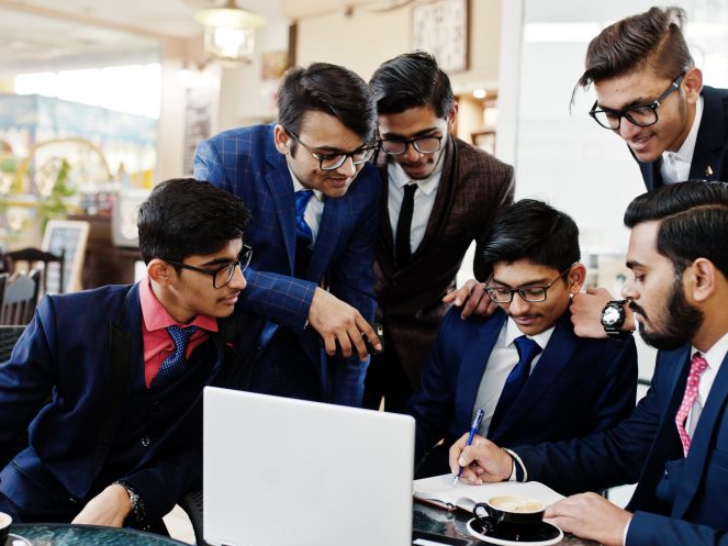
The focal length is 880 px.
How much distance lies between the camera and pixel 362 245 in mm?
2276

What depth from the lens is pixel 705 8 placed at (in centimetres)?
310

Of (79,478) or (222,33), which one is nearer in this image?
(79,478)

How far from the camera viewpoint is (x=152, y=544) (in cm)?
135

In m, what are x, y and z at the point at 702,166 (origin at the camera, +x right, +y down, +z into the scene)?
(0.77, -0.24, 2.01)

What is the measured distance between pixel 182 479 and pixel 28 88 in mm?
9089

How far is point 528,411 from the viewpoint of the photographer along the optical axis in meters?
1.98

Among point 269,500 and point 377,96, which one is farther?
point 377,96

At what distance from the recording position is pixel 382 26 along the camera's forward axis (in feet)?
25.6

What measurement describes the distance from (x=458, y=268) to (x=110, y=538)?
1.43 meters

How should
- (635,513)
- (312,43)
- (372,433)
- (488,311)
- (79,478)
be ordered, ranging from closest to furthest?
(372,433)
(635,513)
(79,478)
(488,311)
(312,43)

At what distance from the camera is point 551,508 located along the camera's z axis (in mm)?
1458

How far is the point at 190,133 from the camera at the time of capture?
10.0 metres

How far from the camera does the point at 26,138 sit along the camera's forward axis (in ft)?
31.8

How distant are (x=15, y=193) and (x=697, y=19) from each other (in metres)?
7.94

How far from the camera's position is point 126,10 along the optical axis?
360 inches

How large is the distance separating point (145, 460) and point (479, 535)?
0.78 meters

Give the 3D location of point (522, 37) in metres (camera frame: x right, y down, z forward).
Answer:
(0.65, -0.97, 3.65)

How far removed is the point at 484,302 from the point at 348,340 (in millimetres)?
385

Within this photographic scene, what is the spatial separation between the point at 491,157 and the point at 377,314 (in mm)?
544

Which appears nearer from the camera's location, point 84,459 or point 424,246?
point 84,459

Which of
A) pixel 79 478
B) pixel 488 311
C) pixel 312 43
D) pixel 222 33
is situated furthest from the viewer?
pixel 312 43

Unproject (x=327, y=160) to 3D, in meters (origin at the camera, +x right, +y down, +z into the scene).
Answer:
(-0.08, -0.25, 2.00)
